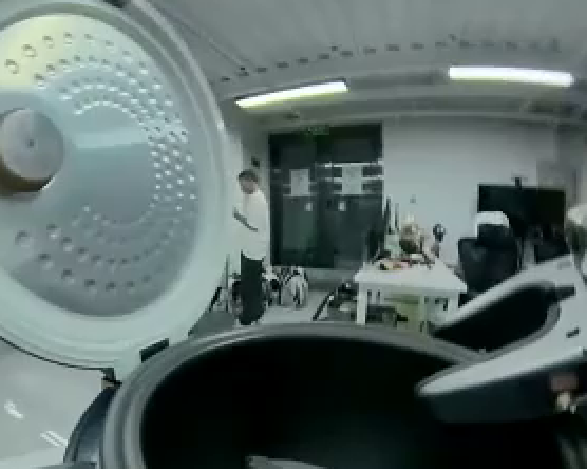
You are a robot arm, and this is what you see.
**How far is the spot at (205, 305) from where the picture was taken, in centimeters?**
Maybe 24.9 cm.

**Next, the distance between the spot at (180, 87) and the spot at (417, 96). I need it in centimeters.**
Best guess: 440.4 cm.

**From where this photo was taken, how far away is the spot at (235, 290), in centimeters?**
Maybe 342.7 cm.

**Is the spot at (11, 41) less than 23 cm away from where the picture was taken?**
yes

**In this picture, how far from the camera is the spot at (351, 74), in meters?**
Depth: 3.466 m.

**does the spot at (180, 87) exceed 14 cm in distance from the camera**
yes

